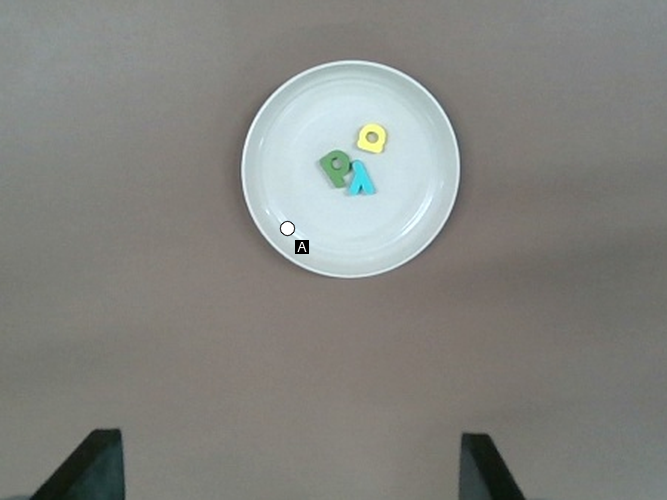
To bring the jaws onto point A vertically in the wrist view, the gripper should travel 24 millimeters up.
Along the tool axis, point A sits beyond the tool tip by 388 millimeters.
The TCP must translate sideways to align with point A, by 31 millimeters left.
